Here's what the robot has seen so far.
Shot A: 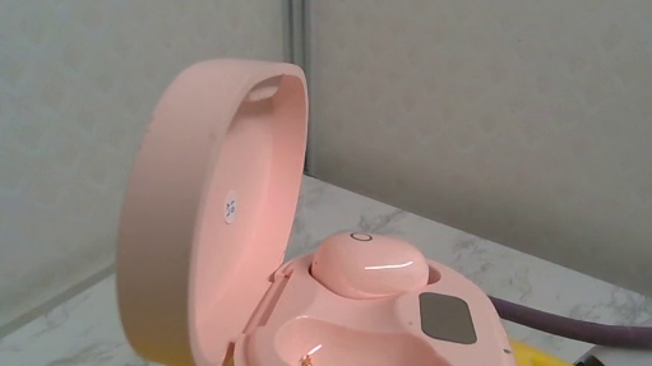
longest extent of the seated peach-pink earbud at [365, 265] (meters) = 0.02
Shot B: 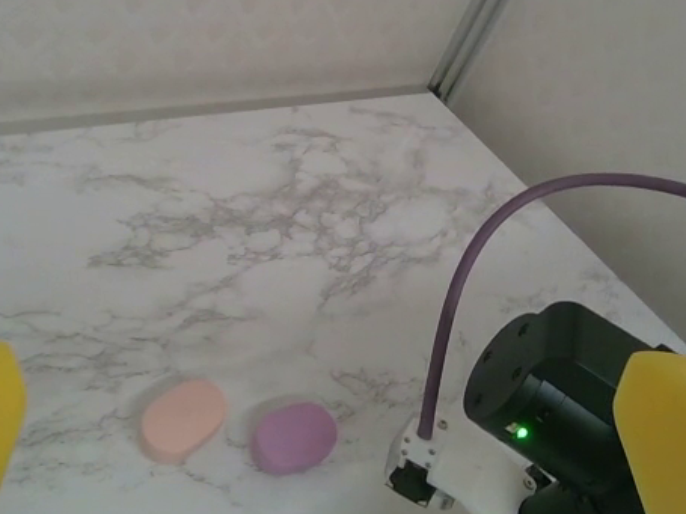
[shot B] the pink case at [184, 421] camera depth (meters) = 0.38
